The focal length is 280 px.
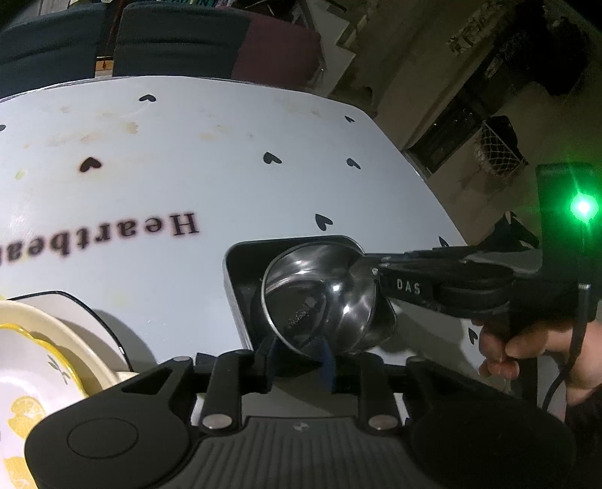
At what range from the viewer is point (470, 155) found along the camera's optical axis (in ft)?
5.832

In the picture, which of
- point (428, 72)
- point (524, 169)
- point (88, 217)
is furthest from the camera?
point (428, 72)

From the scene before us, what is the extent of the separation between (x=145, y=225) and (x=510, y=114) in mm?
2413

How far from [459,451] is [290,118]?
48.4 centimetres

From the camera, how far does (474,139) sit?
68.81 inches

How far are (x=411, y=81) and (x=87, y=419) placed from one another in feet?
9.441

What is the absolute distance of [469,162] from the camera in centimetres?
179.3

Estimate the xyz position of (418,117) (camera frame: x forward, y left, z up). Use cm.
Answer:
(209.1, -105.1, 142.6)

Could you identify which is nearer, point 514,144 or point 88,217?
point 88,217

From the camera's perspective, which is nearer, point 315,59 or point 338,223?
point 338,223

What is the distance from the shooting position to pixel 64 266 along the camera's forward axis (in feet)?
0.536

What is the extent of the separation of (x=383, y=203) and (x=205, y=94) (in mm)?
331

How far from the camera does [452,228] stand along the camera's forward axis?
0.483 m

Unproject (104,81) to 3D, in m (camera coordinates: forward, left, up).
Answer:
(0.284, 0.318, 0.311)

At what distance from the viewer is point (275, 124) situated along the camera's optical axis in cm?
39.0

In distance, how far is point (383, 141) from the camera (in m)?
0.546

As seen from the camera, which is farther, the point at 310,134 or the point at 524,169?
the point at 524,169

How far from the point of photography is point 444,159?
2.102 meters

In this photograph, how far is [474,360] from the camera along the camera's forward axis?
32.4 centimetres

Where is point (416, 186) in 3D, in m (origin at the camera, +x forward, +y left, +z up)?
(0.497, -0.222, 0.173)

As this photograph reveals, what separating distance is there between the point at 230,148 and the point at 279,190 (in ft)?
0.280

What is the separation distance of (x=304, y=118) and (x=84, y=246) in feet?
1.334

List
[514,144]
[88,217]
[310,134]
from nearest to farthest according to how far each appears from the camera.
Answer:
[88,217], [310,134], [514,144]
